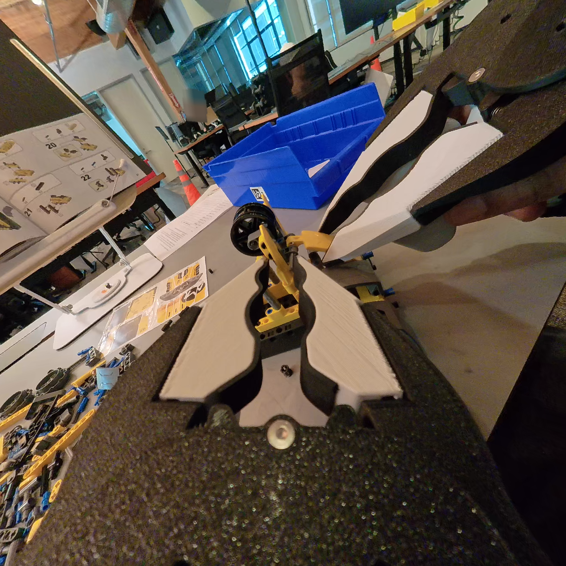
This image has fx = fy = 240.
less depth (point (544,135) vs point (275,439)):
point (275,439)
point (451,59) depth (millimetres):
120
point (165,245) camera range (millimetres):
560
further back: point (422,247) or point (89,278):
point (89,278)
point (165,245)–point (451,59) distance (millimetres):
571
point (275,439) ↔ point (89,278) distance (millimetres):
4301
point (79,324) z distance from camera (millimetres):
435
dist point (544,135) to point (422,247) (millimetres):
74
